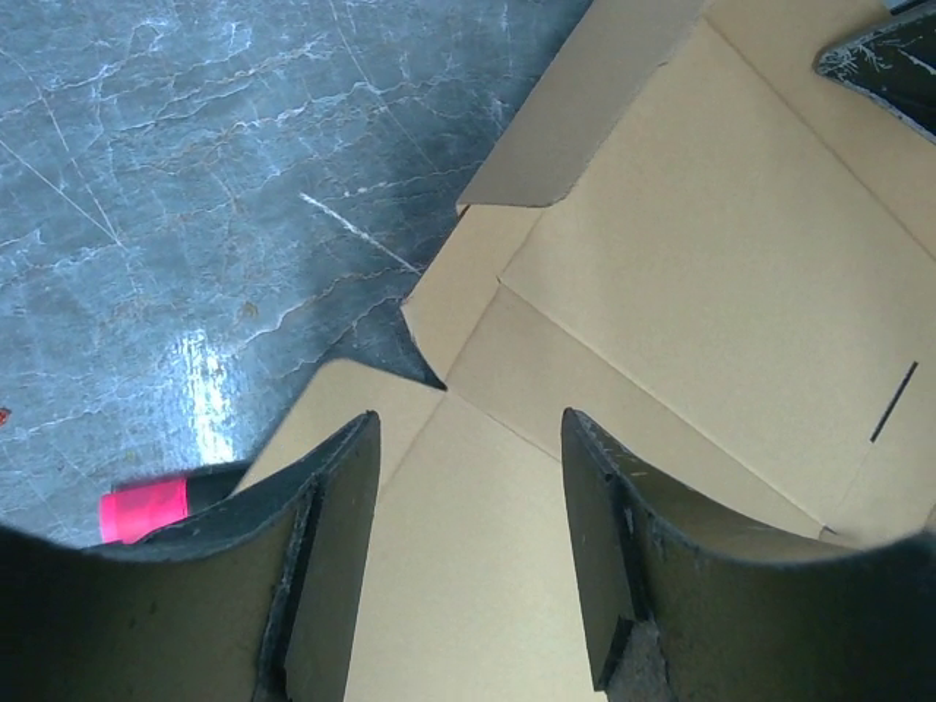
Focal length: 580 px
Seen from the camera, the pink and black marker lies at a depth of 22.6 centimetres.
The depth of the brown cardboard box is 30.4 centimetres.
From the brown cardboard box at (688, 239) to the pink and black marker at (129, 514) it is 29.1 centimetres.
